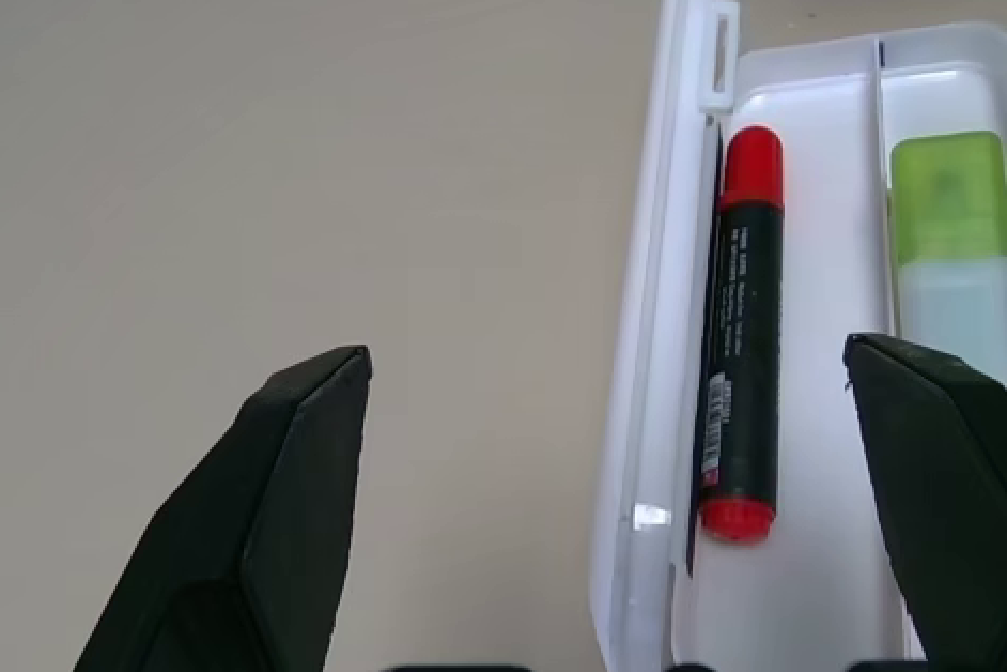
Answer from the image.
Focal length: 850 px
Operator: i wonder if the marker at (738, 476) is wider than 3 centimeters
(Y/N)
Robot: N
